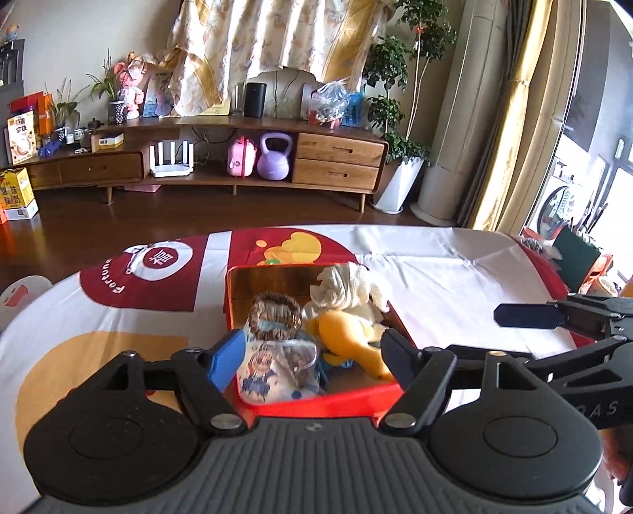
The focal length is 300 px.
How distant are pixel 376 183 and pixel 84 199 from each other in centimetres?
183.9

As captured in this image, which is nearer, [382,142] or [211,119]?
[211,119]

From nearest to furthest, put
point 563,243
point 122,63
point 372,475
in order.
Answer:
point 372,475
point 563,243
point 122,63

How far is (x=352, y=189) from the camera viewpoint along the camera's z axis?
168.6 cm

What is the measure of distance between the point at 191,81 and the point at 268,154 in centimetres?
63.4

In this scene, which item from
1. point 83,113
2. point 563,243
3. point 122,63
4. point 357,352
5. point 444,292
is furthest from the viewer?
point 83,113

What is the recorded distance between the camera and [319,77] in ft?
4.692

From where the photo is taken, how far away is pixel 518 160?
4.626ft

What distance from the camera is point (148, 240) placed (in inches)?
49.38

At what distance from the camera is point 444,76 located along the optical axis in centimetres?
146.3

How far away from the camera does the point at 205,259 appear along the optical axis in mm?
436

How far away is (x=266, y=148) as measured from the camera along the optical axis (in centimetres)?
150.6

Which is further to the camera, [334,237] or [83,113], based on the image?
[83,113]

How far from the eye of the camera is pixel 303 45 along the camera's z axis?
4.279 feet

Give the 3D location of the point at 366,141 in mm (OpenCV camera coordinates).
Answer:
(294, -673, 1519)

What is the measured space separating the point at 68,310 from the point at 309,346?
0.332m

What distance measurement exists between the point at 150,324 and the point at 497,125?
6.155 ft

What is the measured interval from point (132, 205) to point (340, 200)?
128.0cm

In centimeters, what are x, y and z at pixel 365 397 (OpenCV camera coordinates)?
(4.5, 11.5, 23.4)

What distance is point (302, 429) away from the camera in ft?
0.189

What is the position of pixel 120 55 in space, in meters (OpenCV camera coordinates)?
(-1.156, -1.245, 1.149)

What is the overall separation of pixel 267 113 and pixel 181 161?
0.593 meters

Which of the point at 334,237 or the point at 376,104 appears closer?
the point at 334,237
